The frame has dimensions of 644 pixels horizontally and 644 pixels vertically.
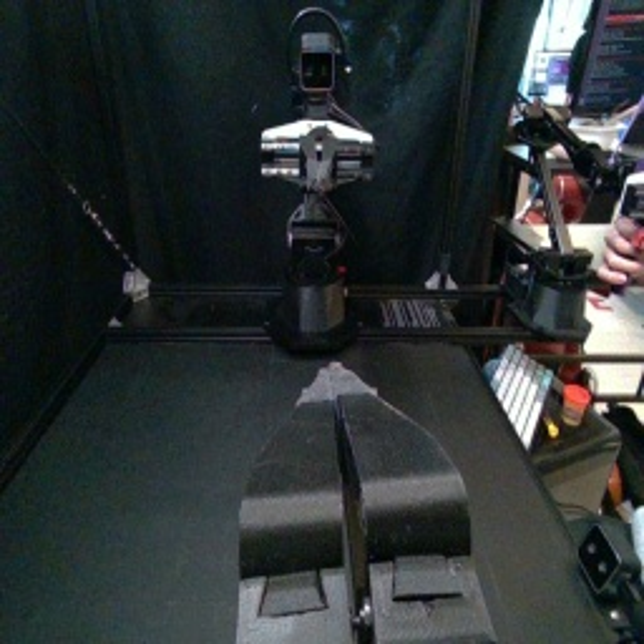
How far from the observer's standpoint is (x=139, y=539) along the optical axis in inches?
17.97

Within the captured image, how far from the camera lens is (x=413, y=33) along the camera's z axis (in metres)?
0.83

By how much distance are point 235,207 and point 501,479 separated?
71.6cm

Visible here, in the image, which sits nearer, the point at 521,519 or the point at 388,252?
the point at 521,519

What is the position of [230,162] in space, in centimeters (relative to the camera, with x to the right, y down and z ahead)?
(-21.2, -28.6, 91.2)

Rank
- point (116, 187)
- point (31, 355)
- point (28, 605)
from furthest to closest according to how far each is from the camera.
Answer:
point (116, 187)
point (31, 355)
point (28, 605)

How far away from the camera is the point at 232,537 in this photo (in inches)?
18.17

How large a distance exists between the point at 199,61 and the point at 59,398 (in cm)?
58.2

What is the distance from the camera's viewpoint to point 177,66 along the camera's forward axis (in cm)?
84.4

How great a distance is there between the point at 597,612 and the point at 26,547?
0.63 meters

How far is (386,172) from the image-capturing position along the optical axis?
906 mm

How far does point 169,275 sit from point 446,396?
0.70 metres

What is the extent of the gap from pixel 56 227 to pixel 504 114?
900 mm

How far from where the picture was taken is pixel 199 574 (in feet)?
1.40

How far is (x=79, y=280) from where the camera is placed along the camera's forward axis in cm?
72.3

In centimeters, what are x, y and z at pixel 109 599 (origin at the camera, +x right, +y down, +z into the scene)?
(-22.1, 21.3, 40.5)

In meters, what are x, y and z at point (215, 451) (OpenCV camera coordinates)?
(-0.151, 0.133, 0.560)

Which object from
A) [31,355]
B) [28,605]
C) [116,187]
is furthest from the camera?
[116,187]

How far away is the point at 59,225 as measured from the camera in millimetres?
667

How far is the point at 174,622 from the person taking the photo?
390 mm

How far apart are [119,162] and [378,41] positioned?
1.939 feet

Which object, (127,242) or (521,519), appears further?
(127,242)

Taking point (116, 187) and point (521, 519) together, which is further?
point (116, 187)
